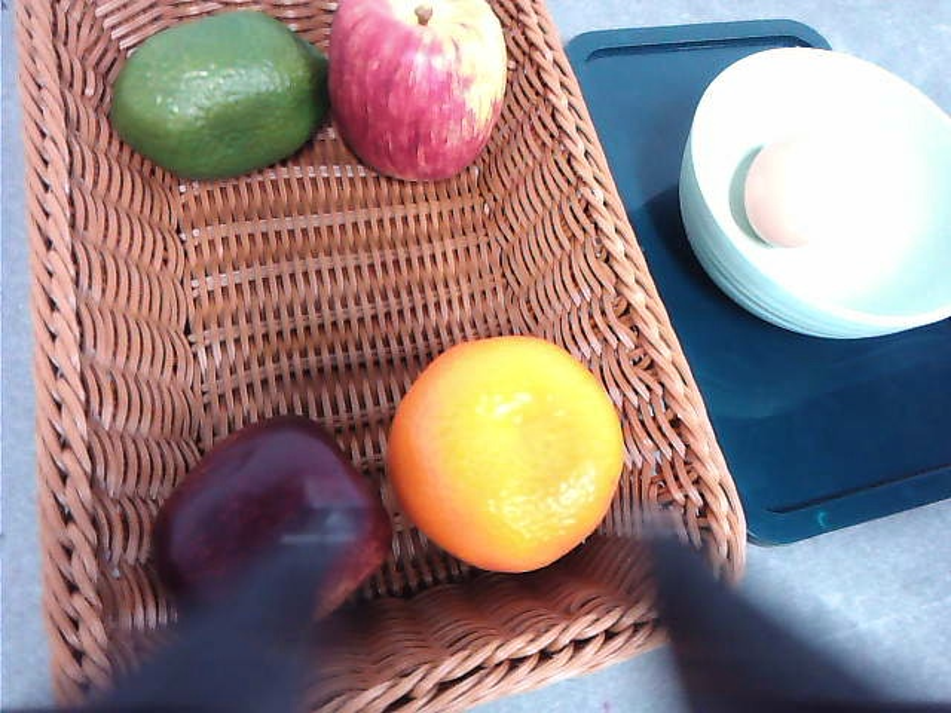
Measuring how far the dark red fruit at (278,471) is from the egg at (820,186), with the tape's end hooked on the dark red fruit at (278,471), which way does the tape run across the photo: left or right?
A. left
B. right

B

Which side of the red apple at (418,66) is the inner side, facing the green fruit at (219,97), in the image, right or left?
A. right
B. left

B

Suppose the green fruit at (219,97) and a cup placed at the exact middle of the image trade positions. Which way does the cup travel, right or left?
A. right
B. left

B

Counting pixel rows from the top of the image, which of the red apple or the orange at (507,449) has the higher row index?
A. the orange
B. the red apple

A

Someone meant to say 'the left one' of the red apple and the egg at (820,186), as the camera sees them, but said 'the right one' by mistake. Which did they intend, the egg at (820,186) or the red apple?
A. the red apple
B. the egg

A

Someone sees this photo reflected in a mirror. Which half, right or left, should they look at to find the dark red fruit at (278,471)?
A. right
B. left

A

